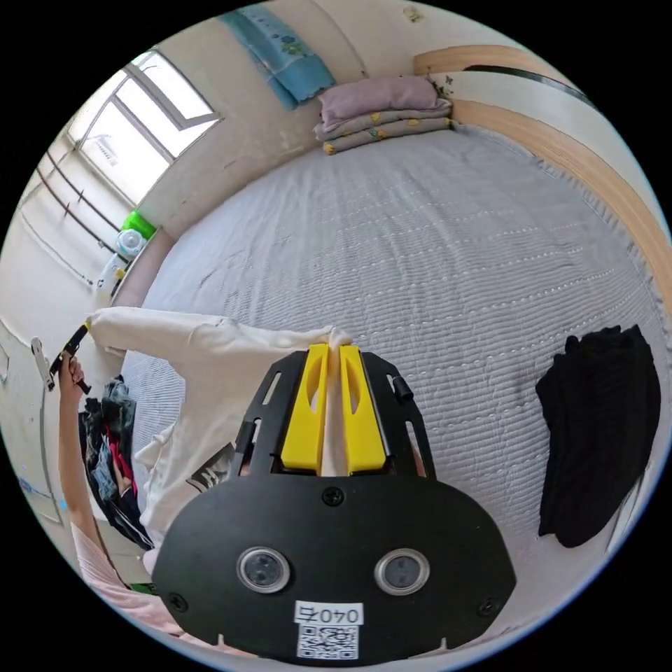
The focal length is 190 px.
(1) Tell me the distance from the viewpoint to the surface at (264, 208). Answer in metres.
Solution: 0.602
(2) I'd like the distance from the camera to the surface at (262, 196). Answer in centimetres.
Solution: 69.8
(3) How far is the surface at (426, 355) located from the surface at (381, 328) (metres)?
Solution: 0.066
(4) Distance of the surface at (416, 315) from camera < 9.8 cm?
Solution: no
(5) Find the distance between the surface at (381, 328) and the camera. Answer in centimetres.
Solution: 24.5
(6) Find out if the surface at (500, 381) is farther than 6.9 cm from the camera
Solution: yes
